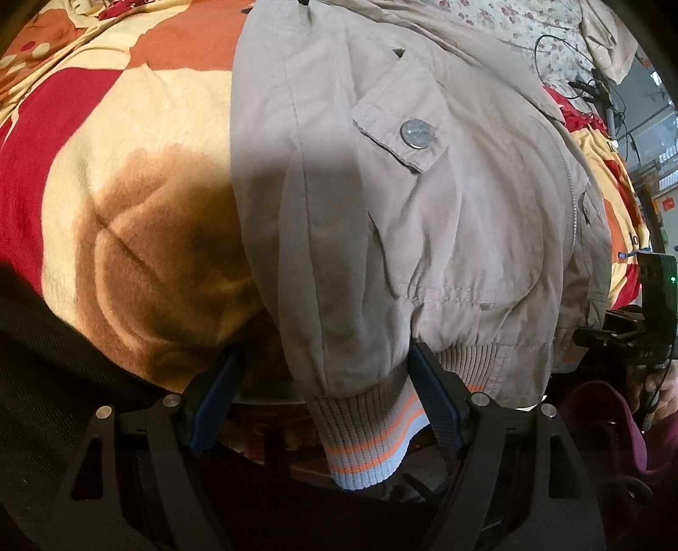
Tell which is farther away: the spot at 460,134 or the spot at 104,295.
The spot at 460,134
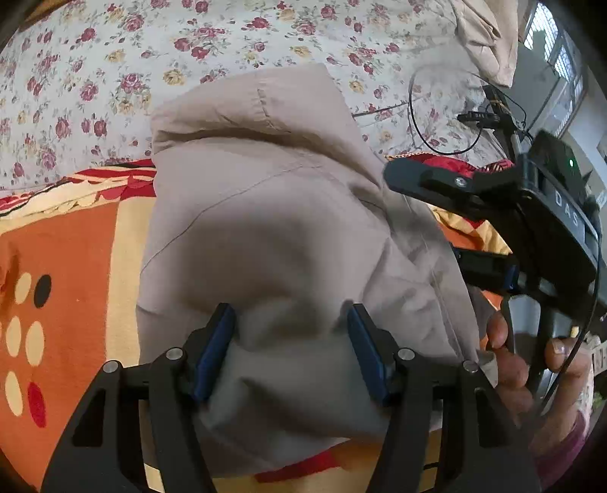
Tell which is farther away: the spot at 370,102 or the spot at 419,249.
The spot at 370,102
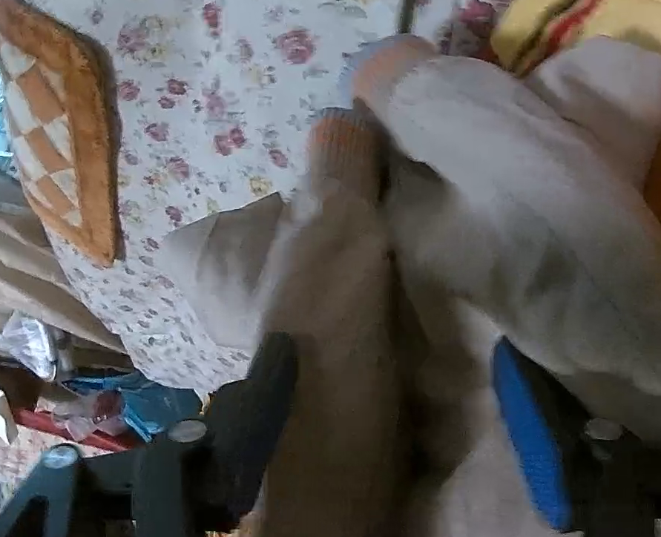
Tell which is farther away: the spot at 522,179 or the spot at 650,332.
The spot at 522,179
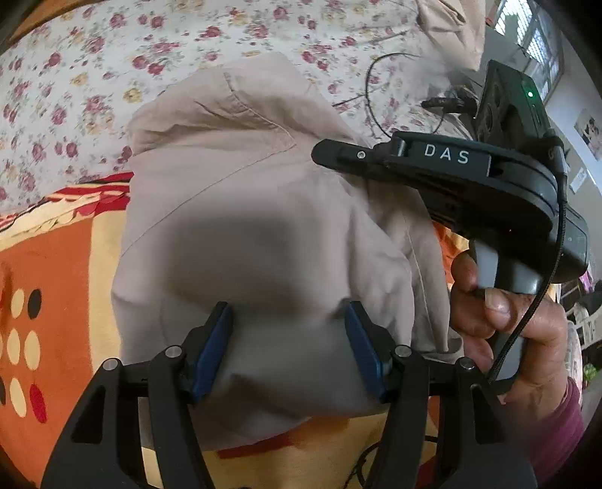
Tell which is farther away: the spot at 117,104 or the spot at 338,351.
The spot at 117,104
